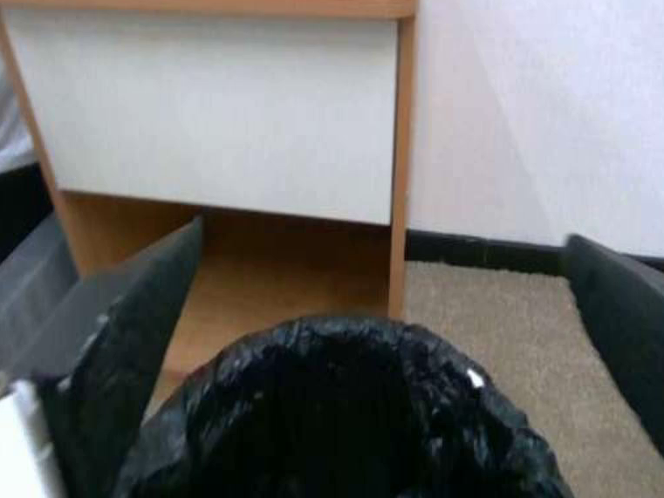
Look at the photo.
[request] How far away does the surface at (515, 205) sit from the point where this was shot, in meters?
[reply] 0.748 meters
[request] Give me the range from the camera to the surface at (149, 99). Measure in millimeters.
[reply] 395 millimeters
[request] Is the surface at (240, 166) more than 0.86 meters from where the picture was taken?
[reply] no
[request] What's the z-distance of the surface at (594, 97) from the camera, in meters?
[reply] 0.625 meters
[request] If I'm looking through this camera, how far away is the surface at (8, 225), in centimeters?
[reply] 55.9 centimeters
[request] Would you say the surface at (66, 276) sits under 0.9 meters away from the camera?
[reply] yes
